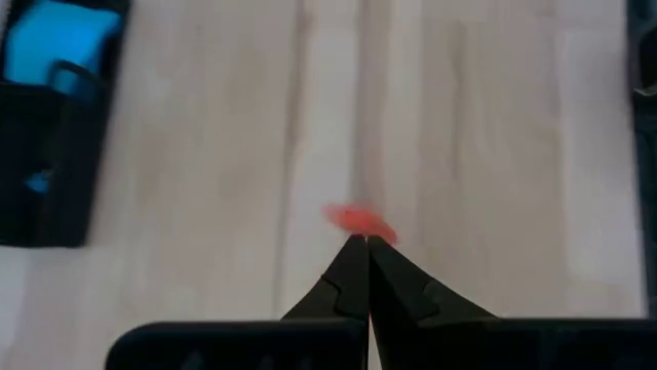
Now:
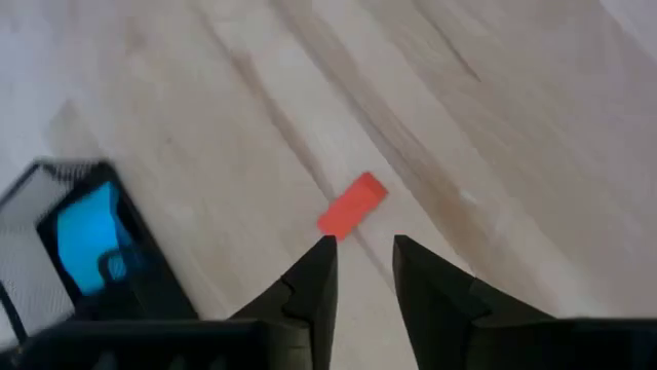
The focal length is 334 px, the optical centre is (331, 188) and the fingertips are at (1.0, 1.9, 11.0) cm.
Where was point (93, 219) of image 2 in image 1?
[77, 30]
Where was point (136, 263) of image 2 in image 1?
[85, 93]
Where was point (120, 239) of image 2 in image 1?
[87, 64]
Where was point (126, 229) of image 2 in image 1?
[99, 61]
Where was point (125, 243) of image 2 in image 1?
[90, 70]
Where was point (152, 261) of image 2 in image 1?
[100, 102]
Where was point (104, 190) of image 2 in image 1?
[106, 15]
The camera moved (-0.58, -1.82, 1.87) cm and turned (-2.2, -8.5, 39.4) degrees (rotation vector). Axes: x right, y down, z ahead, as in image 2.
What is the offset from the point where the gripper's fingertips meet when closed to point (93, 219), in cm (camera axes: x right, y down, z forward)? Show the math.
Same point in image 1: (77, 30)
Lens distortion: small
Corrected for the turn = (77, 30) rotated by (2.2, 8.5, -39.4) degrees = (103, 197)
Disparity in y = 197 - 219 = -22 px
Pixels from centre = 197 - 188 = 9 px
Depth = (focal length · move down - pixels from centre · move ahead) / disparity = (334 · (-1.82) - 9 · 1.87) / (-22) = (-607.88 - 16.83) / (-22) = -624.71 / (-22) = 28.4 cm
Right of the camera ≈ -20.5 cm
Down from the camera ≈ 2.7 cm
From the fingertips = (right, down, depth) - fingertips = (-20.5, 2.7, 28.4) - (1.0, 1.9, 11.0) = (-21.5, 0.8, 17.4) cm
Between the fingers? no
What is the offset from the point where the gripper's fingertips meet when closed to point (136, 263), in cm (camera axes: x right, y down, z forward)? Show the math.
Same point in image 1: (85, 93)
Lens distortion: small
Corrected for the turn = (85, 93) rotated by (2.2, 8.5, -39.4) degrees = (144, 236)
Disparity in y = 236 - 263 = -27 px
Pixels from centre = 236 - 188 = 48 px
Depth = (focal length · move down - pixels from centre · move ahead) / disparity = (334 · (-1.82) - 48 · 1.87) / (-27) = (-607.88 - 89.76) / (-27) = -697.64 / (-27) = 25.8 cm
Right of the camera ≈ -15.2 cm
Down from the camera ≈ 5.9 cm
From the fingertips = (right, down, depth) - fingertips = (-15.2, 5.9, 25.8) - (1.0, 1.9, 11.0) = (-16.2, 4.0, 14.8) cm
Between the fingers? no
